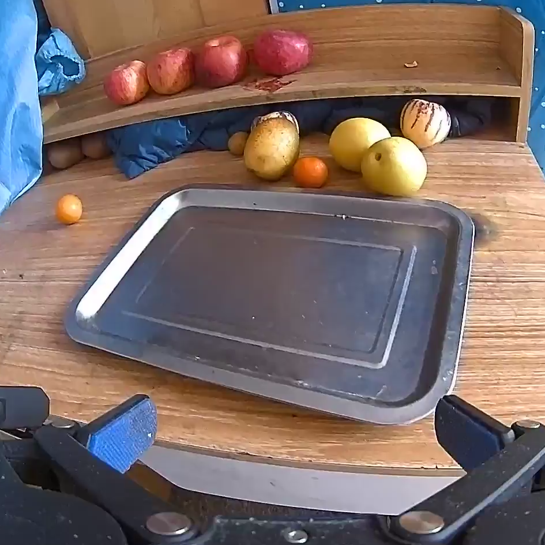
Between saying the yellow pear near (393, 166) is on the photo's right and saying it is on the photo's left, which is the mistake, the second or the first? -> the second
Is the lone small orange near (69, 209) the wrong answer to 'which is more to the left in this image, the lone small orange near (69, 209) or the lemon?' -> no
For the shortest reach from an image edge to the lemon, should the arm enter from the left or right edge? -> right
